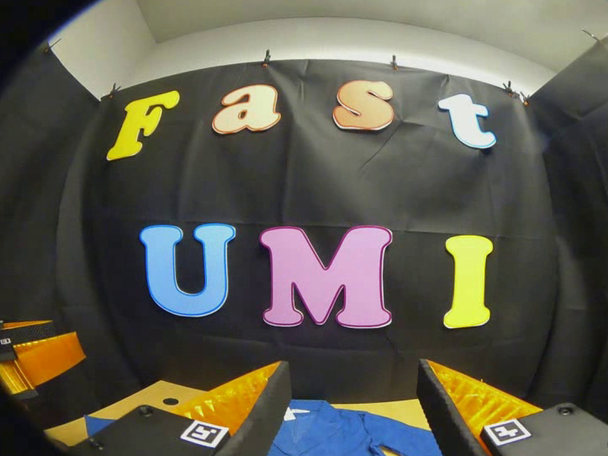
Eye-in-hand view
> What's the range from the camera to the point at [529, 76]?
Close to 36.0in.
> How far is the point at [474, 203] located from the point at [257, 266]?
Around 27.3in.
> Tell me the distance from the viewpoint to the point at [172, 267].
I'd estimate 30.1in.
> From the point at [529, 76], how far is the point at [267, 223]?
I get 67.4in.
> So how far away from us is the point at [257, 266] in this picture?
Maybe 29.3in.
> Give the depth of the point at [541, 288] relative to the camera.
Approximately 24.5in.
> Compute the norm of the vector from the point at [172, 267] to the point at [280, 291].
That's roughly 14.0in.
